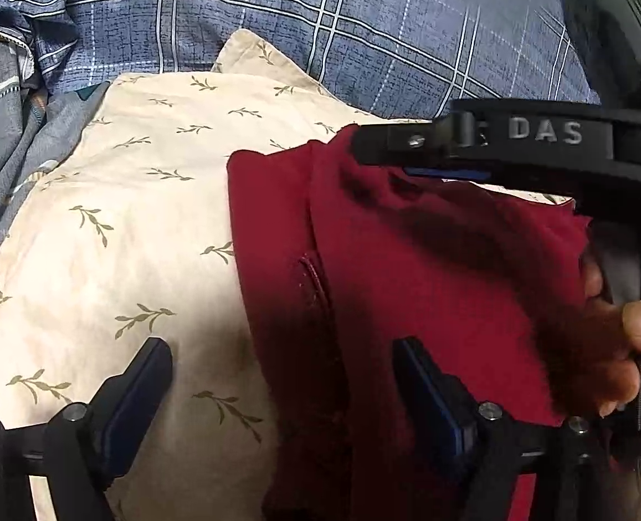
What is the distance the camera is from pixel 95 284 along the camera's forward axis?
0.115 meters

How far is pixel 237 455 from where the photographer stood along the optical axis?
99 mm

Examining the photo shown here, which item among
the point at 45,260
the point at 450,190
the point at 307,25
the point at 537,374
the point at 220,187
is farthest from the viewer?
the point at 307,25

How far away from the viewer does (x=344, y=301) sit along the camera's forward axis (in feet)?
0.427

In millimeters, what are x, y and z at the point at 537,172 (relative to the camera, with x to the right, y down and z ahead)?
(59, -23, 76)

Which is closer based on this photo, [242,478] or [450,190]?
[242,478]

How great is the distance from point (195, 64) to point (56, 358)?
0.904ft

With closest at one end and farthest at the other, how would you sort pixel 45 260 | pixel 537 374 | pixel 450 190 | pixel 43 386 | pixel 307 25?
pixel 43 386
pixel 45 260
pixel 537 374
pixel 450 190
pixel 307 25

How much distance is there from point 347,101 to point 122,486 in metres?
0.337

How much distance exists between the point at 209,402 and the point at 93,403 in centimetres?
4.5

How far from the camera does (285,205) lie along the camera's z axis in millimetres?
148

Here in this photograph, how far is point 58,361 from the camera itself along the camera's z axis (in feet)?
0.301

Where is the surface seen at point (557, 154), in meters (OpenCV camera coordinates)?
(0.061, -0.026, 0.068)

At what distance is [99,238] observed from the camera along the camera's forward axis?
0.122 m

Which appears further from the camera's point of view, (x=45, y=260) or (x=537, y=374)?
(x=537, y=374)

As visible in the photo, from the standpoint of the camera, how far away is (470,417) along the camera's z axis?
0.240ft

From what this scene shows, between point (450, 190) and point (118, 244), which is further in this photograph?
point (450, 190)

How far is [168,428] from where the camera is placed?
9.6cm

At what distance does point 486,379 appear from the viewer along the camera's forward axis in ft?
0.411

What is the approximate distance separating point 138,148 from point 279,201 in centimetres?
9.5

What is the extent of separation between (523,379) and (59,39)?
42.7 cm

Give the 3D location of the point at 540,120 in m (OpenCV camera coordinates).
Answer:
(0.058, -0.035, 0.069)

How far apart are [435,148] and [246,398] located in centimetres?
11.1
